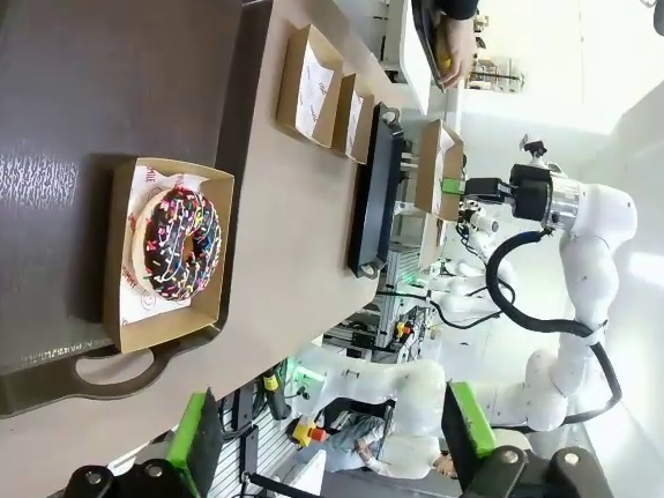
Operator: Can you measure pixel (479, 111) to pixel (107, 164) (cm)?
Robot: 432.4 cm
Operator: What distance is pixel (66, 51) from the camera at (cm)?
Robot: 21.7 cm
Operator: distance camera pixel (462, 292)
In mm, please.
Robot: 2932 mm
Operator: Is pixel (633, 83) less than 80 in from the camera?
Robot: No
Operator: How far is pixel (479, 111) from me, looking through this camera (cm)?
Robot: 401.0 cm
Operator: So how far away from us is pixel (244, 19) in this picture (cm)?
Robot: 39.0 cm
